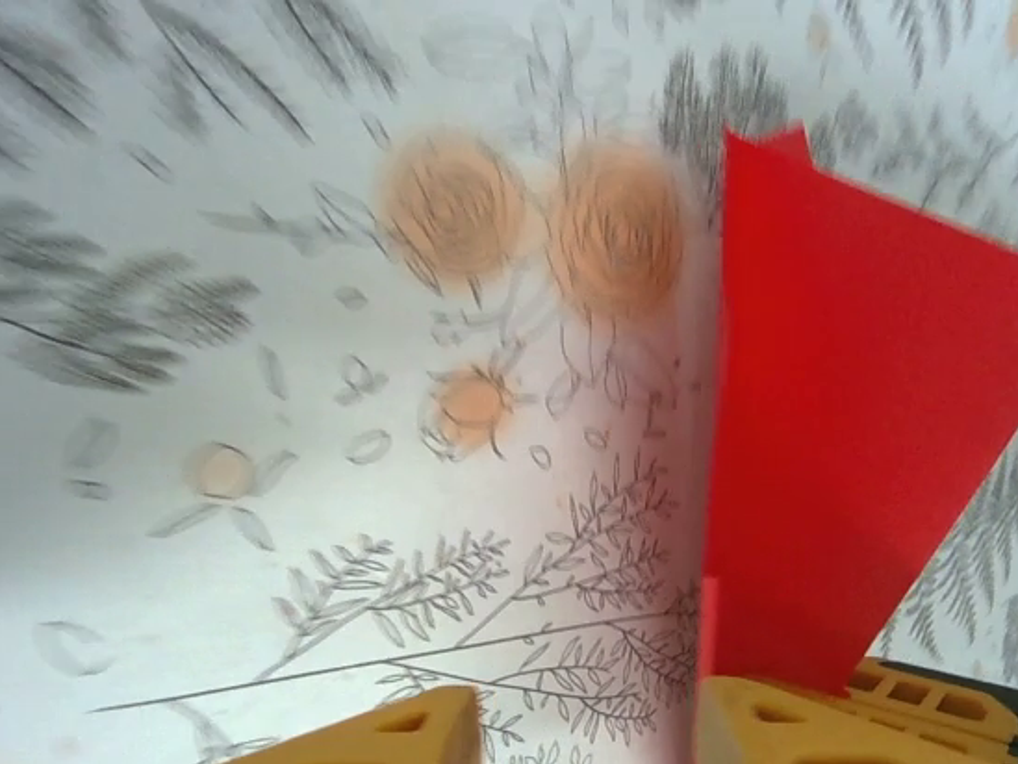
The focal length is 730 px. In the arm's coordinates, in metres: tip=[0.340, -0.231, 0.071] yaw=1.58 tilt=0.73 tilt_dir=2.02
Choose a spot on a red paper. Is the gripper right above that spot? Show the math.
Red paper: at (892, 342)
Spot straight below the gripper: (384, 588)
Error right in the image ≈ 0.080 m
Error up in the image ≈ 0.045 m
Image right, in the arm's axes = (cos(yaw), sin(yaw)) = (cos(1.58), sin(1.58)) = (-0.009, 1.000)
Image up, in the arm's axes = (-sin(yaw), cos(yaw)) = (-1.000, -0.009)
Move = error right × image right + error up × image up = 0.080 × (-0.009, 1.000) + 0.045 × (-1.000, -0.009) = (-0.046, 0.080) m
New position = tip + move = (0.340, -0.231) + (-0.046, 0.080) = (0.294, -0.151) m
Distance to move = √((-0.046)² + 0.080²) = 0.092 m
Lined up (within 0.02 m)? 0.092 ≥ 0.02, so no
